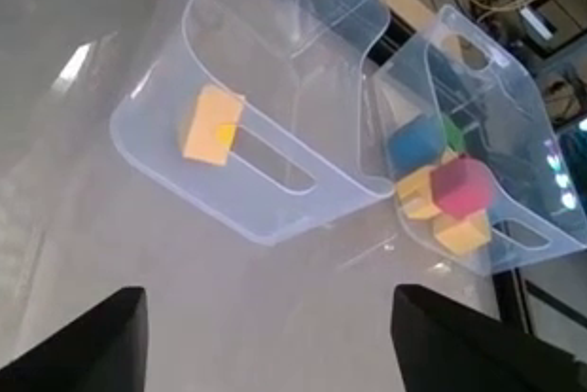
If the image were mirrored left-to-right, which side would the red block at (462, 180) be on relative to the yellow block at (209, 125), left or right? left
A person stands in front of the camera, facing it. Which of their hands, right or left, is farther from the red block at (462, 180)? right
